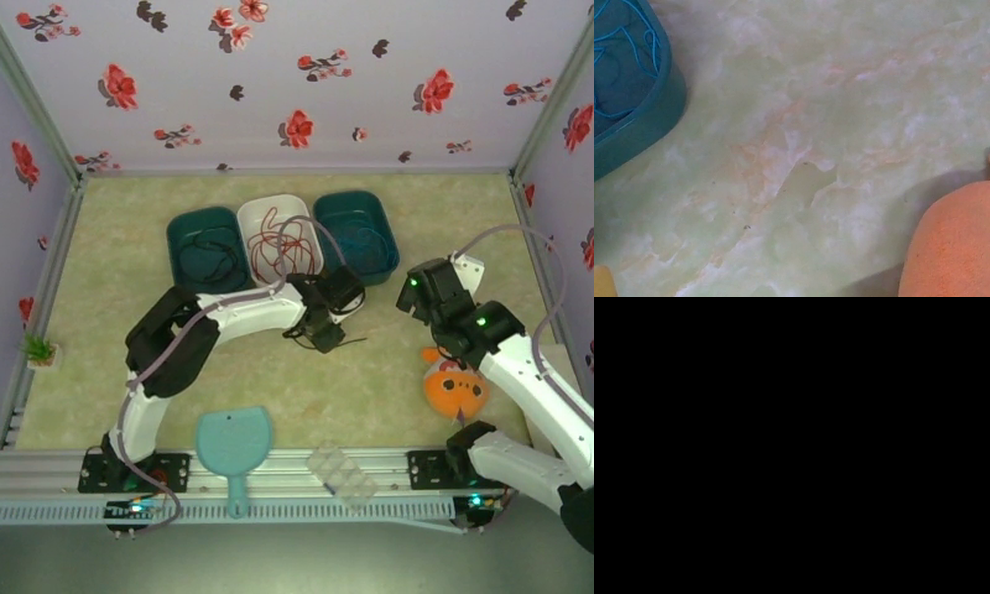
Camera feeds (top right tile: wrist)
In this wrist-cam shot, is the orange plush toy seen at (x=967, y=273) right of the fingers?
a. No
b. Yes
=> b. Yes
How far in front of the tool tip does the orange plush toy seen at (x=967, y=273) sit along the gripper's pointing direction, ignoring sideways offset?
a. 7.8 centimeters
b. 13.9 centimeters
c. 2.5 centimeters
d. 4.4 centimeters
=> a. 7.8 centimeters
